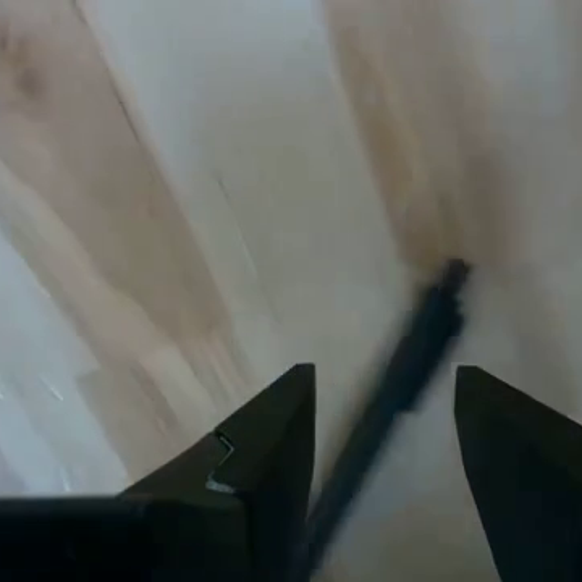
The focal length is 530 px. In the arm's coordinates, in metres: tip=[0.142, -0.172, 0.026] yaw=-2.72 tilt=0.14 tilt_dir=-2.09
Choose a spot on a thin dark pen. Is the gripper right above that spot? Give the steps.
Thin dark pen: pixel (403, 375)
Spot straight below the gripper: (363, 337)
Gap right in the picture ≈ 0.011 m
Gap up in the picture ≈ -0.012 m
Picture right, in the arm's axes = (cos(yaw), sin(yaw)) = (cos(-2.72), sin(-2.72)) = (-0.912, -0.409)
Picture up, in the arm's axes = (-sin(yaw), cos(yaw)) = (0.409, -0.912)
Move = gap right · picture right + gap up · picture up = 0.011 · (-0.912, -0.409) + (-0.012) · (0.409, -0.912) = (-0.015, 0.006) m
Target = tip + move = (0.142, -0.172) + (-0.015, 0.006) = (0.127, -0.166) m
Distance to move = √((-0.015)² + 0.006²) = 0.016 m
Lined up (within 0.02 m)? 0.016 < 0.02, so yes
